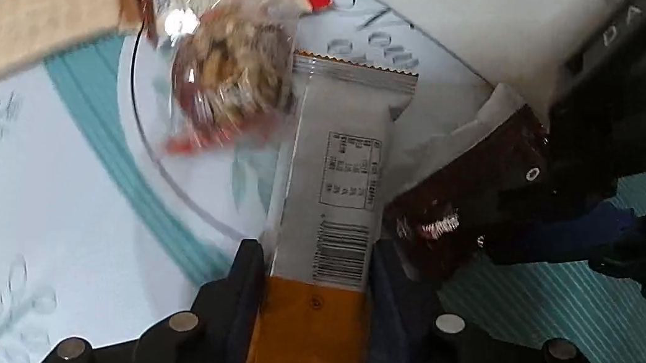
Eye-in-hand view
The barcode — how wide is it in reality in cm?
1.4 cm.
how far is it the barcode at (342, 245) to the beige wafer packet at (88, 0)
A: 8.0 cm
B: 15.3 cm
B: 15.3 cm
